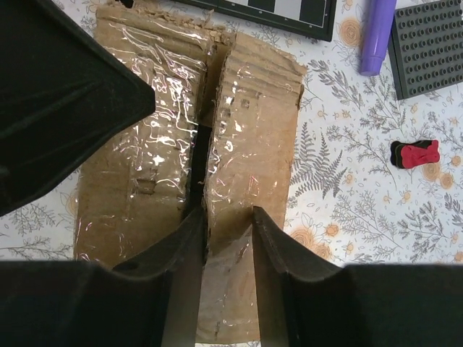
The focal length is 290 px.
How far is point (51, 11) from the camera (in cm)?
7.7
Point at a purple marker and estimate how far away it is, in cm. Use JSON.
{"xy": [372, 61], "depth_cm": 39.4}
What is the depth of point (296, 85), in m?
0.156
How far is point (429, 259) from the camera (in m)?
0.485
